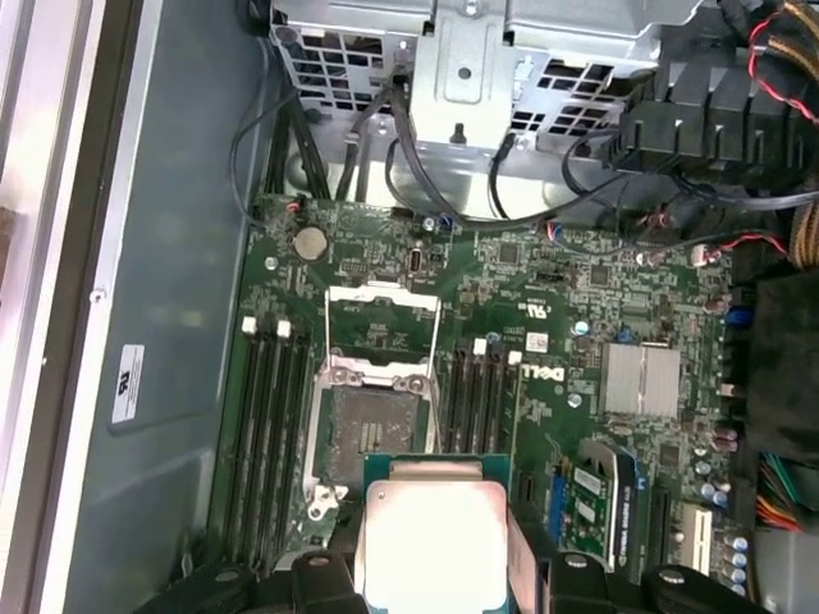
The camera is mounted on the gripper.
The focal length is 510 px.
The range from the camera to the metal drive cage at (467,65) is 24.0 centimetres.
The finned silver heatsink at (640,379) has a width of 4.6 centimetres.
